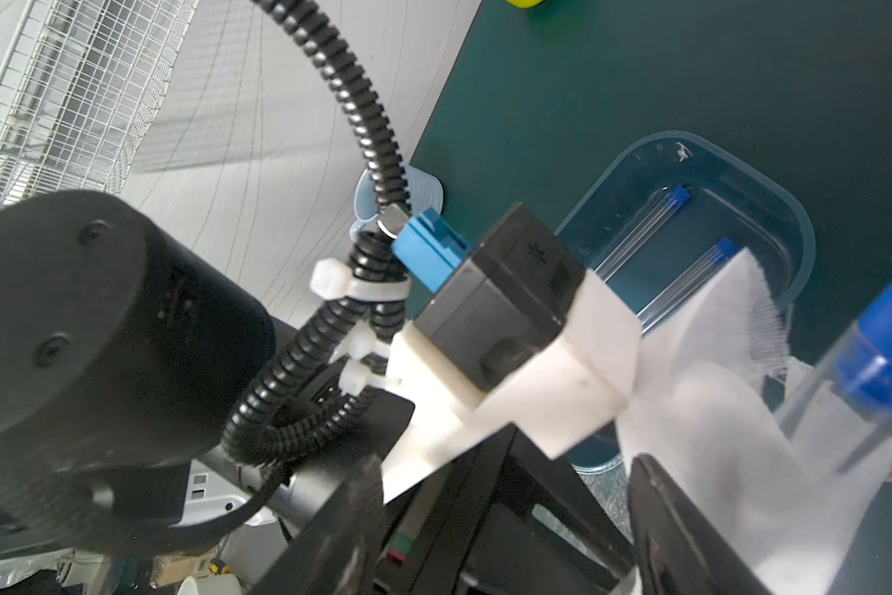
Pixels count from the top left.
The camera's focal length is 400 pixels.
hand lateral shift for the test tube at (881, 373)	Right: 6.6 centimeters.
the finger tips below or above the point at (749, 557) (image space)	Above.
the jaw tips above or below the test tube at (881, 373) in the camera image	Below.
